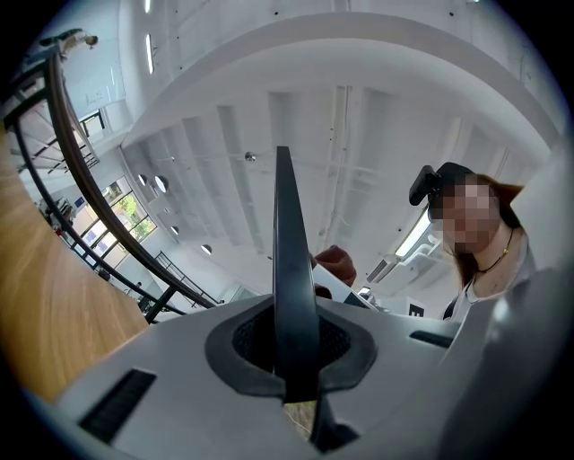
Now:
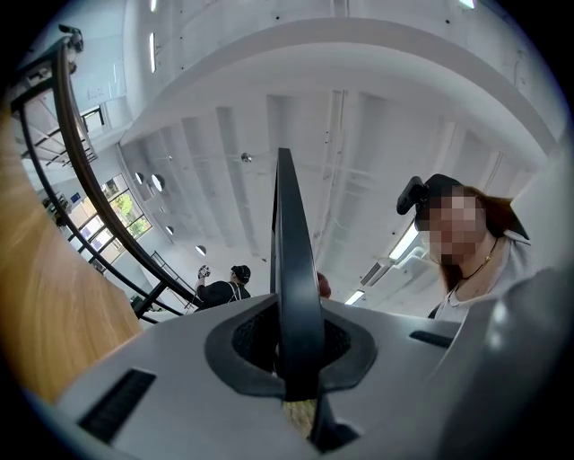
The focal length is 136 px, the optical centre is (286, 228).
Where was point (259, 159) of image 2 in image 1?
[263, 157]
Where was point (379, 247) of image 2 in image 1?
[385, 244]
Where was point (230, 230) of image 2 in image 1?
[235, 229]
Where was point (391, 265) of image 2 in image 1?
[397, 262]
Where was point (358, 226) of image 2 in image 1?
[364, 224]
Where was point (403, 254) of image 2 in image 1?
[409, 251]
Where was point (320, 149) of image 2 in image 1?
[325, 146]
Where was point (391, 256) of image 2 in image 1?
[397, 253]
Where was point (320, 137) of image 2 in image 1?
[324, 133]
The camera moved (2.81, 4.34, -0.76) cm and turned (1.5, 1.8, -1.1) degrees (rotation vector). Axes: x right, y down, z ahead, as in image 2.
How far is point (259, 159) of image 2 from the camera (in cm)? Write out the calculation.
Match in image 1: (263, 157)
Lens distortion: small
With the camera's turn undone = (263, 157) rotated by (-1.5, -1.8, 1.1) degrees = (260, 161)
Shift in y = 161 - 159 = 2 px, too small to triangulate
Estimated depth ~ 295.9 cm
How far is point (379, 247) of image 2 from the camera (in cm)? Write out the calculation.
Match in image 1: (385, 244)
Lens distortion: too large to triangulate
Estimated depth ~ 286.6 cm
